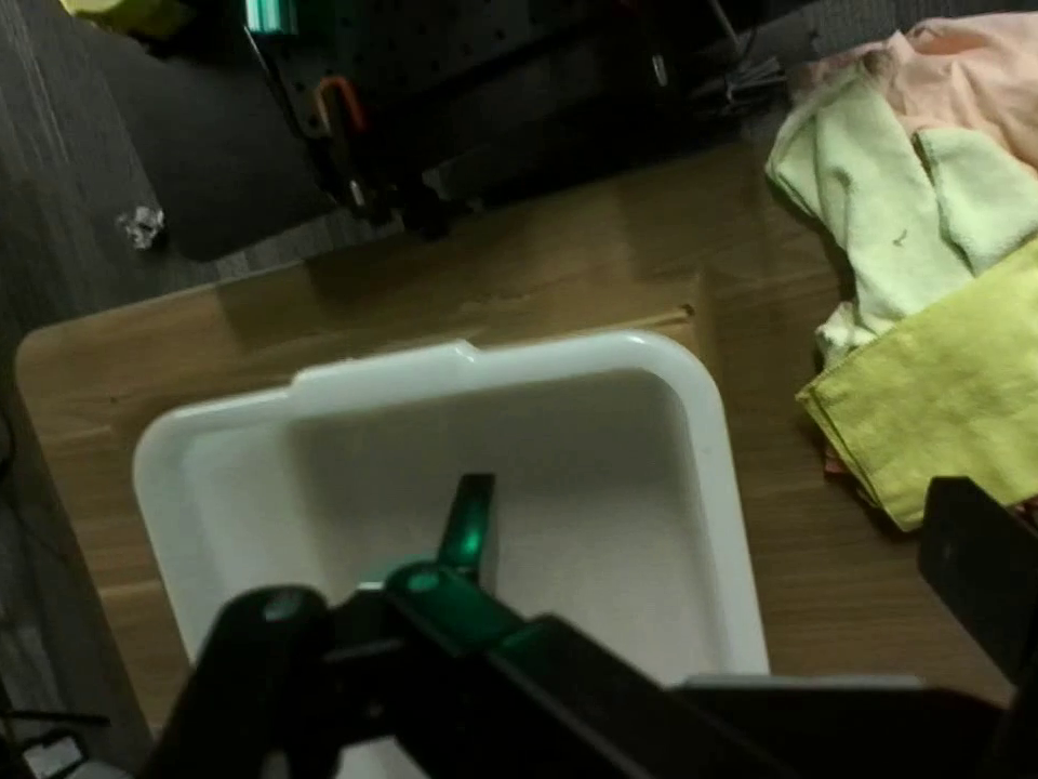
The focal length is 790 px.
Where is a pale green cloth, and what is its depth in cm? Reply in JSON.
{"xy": [932, 218], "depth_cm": 55.9}
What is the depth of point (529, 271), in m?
0.67
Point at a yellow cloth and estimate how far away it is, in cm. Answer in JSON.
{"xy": [1005, 391], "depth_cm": 55.6}
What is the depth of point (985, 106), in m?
0.57
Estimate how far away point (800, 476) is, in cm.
66.7
